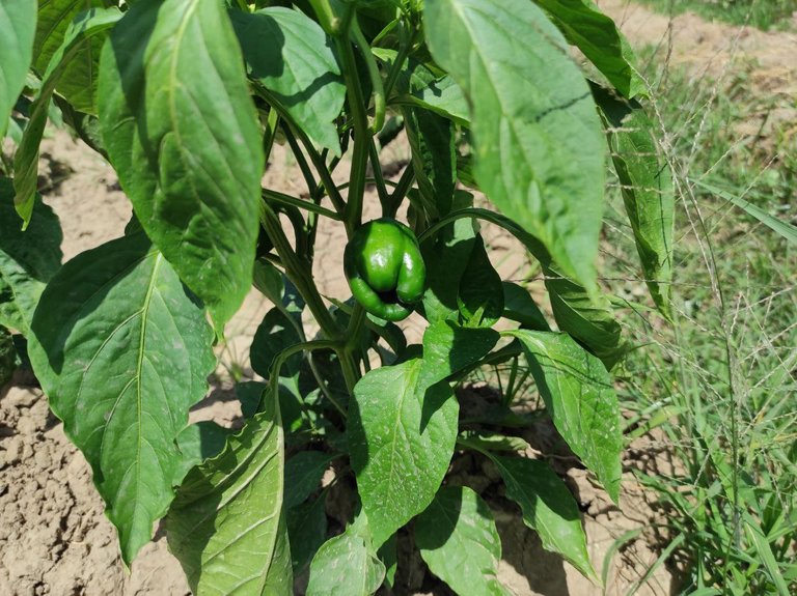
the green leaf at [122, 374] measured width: 8.7 cm
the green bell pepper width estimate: 5.1 cm
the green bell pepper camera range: 56.1 cm
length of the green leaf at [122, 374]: 15.7 cm
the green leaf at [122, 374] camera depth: 57.5 cm
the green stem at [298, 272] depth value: 62.0 cm
